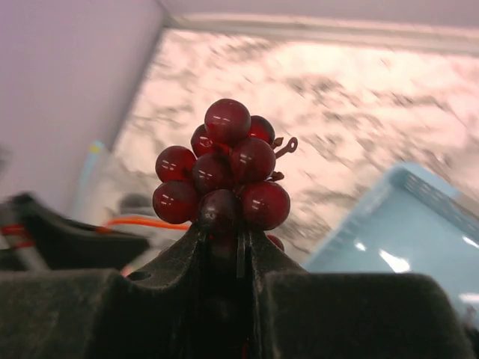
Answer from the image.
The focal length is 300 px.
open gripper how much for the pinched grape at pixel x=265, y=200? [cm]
2.0 cm.
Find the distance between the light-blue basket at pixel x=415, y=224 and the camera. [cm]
37.2 cm.
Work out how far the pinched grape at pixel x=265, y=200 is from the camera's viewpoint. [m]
0.115 m.
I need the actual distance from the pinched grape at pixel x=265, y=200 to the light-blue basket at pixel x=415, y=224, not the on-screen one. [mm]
336 mm.
